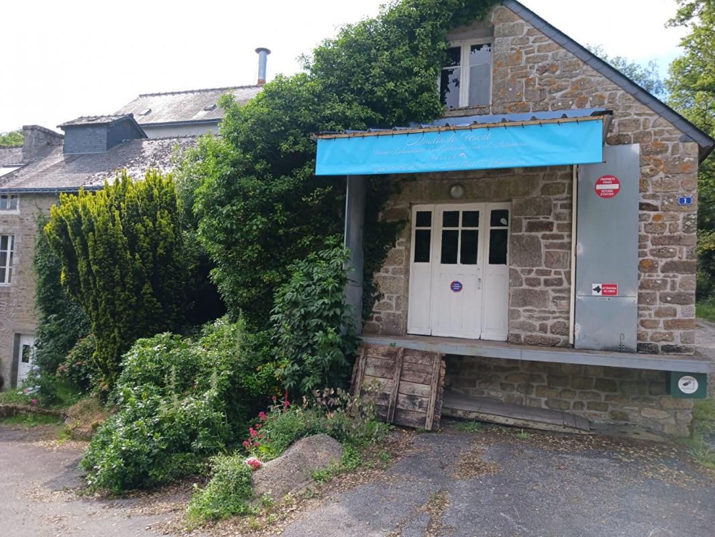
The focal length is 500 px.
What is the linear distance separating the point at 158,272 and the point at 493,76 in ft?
21.2

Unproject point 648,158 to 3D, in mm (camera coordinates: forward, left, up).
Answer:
(6484, -3748, 1419)

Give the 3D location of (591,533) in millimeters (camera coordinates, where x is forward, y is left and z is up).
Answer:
(3805, -1764, -1997)

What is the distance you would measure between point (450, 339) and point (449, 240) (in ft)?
4.92

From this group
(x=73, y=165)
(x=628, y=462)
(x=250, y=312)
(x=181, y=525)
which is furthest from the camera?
(x=73, y=165)

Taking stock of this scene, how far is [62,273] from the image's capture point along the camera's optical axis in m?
9.09

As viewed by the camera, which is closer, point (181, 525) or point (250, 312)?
point (181, 525)

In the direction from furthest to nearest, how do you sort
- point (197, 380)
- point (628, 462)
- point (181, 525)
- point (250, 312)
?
point (250, 312) > point (197, 380) > point (628, 462) > point (181, 525)

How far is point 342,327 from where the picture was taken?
6.63m

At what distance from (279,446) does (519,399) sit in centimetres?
349

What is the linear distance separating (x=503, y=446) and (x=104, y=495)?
4466 mm

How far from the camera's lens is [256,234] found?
7.57 meters

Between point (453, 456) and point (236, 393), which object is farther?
point (236, 393)

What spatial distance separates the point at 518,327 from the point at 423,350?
1389mm

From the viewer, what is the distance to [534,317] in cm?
683

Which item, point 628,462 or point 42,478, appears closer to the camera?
point 628,462

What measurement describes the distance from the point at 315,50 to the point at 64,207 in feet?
17.1

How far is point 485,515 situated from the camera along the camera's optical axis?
161 inches

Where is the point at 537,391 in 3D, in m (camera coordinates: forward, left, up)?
(6.92, -2.47, -1.68)

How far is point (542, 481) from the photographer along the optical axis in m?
4.73

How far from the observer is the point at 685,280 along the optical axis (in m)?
6.22

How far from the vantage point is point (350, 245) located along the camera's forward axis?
23.4 feet

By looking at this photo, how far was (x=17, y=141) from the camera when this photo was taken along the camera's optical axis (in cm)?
3275
